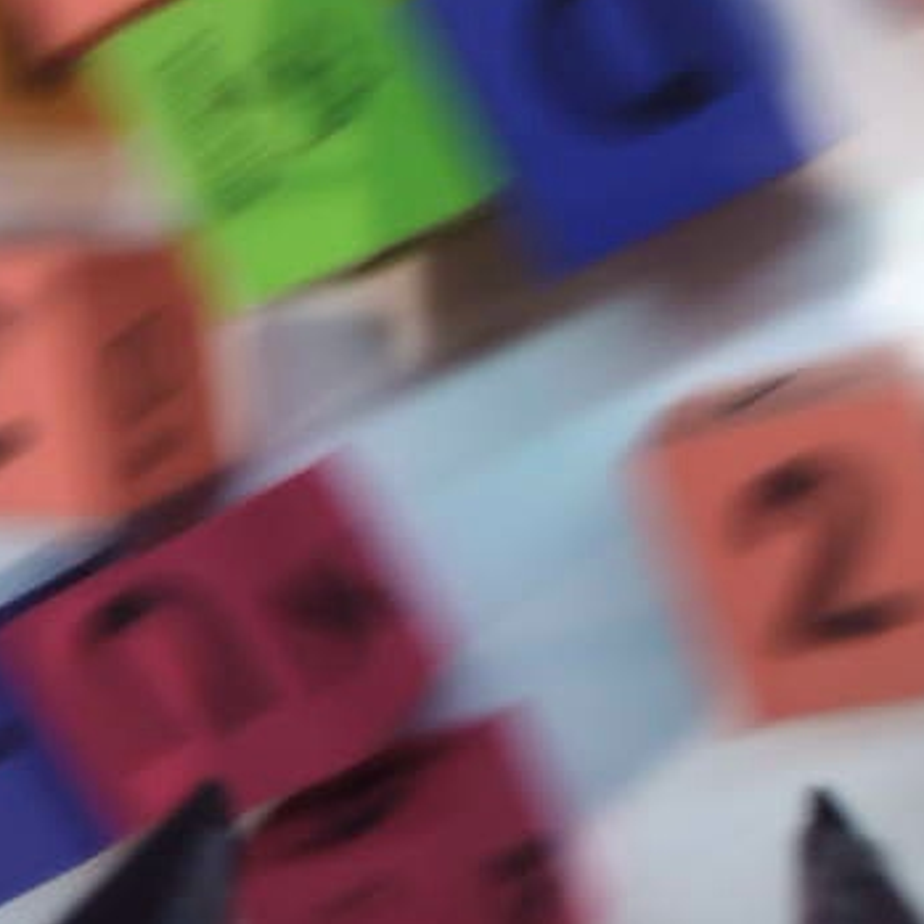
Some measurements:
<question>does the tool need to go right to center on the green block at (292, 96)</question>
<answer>No.</answer>
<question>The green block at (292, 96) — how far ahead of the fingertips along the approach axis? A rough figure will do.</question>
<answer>About 12 centimeters, forward only.</answer>
